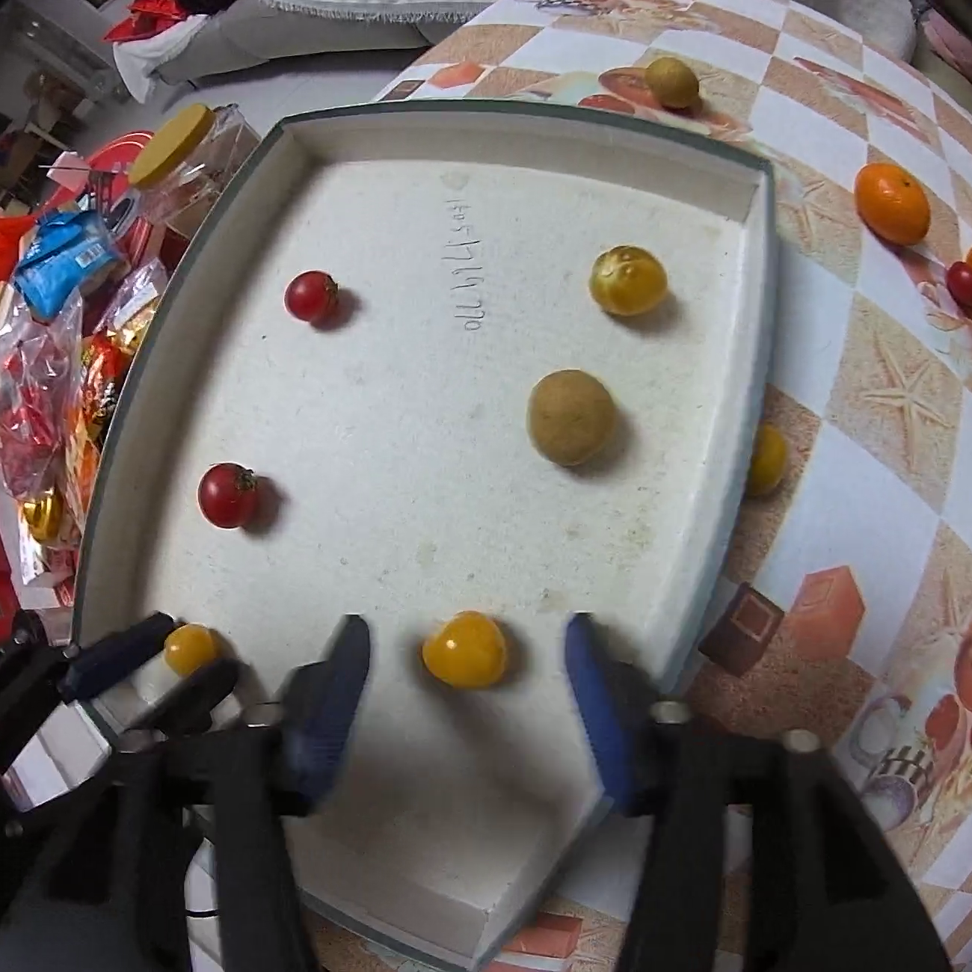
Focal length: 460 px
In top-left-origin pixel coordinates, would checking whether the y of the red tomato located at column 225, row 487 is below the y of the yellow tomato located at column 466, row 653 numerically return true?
Yes.

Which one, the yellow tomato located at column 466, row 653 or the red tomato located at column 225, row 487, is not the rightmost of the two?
The red tomato.

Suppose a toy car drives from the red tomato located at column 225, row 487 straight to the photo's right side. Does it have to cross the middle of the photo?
Yes.

